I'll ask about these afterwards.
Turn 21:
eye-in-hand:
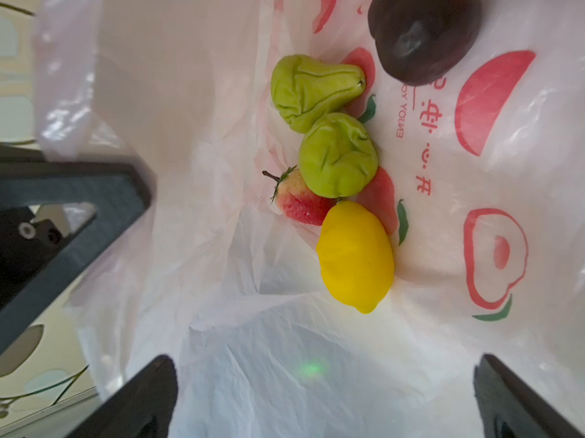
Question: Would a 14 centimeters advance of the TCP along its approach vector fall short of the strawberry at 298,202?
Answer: yep

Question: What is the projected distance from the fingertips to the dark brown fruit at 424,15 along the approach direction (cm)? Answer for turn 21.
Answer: 12.9 centimeters

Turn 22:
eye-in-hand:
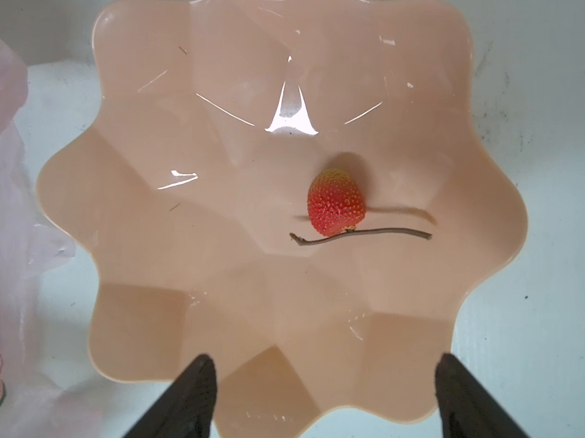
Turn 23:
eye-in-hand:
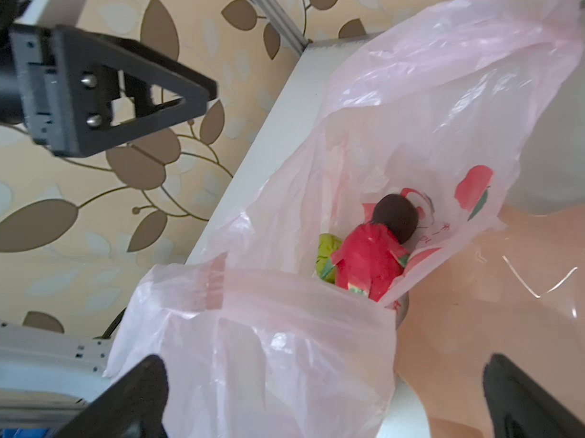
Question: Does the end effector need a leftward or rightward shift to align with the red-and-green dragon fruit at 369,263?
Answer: right

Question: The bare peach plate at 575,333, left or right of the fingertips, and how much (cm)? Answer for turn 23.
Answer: 24.3 centimeters right

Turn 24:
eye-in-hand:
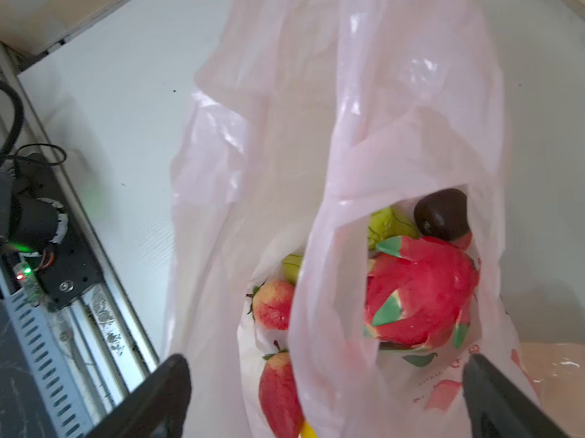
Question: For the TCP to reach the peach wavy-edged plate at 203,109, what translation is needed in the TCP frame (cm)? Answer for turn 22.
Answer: 8.2 centimeters left, 3.7 centimeters up, 15.9 centimeters forward

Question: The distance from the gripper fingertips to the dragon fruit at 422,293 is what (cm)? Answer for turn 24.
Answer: 20.9 centimeters

